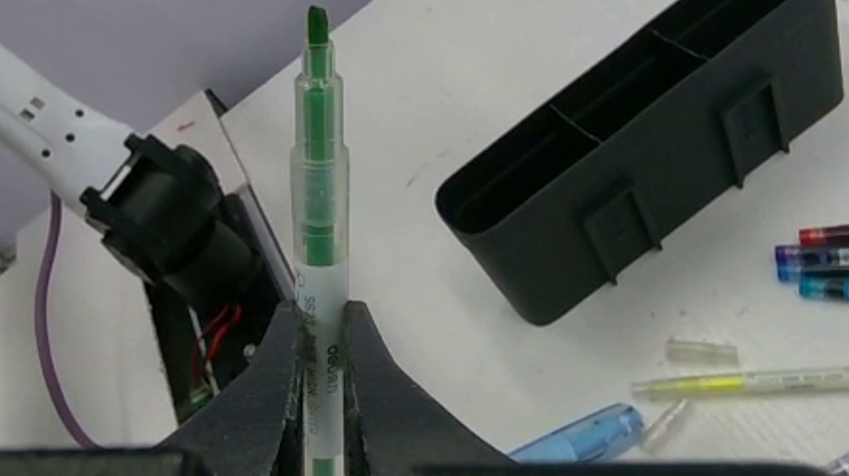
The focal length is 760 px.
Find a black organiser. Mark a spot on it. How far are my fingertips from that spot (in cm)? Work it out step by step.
Where the fingertips would meet: at (328, 300), depth ≈ 14.9 cm
Black organiser: at (709, 91), depth ≈ 38.8 cm
Forward = object depth − fingertip depth = 38.8 − 14.9 = 23.9 cm
Right of the fingertips ≈ 19.4 cm
Down from the fingertips ≈ -7.8 cm
Straight-line distance = √(forward² + right² + down²) = √(23.9² + 19.4² + (-7.8)²) = 31.8 cm
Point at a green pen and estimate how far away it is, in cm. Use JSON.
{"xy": [317, 157], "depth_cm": 12.3}
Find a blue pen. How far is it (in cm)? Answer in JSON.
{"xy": [601, 436], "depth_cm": 38.3}
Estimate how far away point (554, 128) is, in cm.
42.9
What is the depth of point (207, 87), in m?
0.83
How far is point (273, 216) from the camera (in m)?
0.65
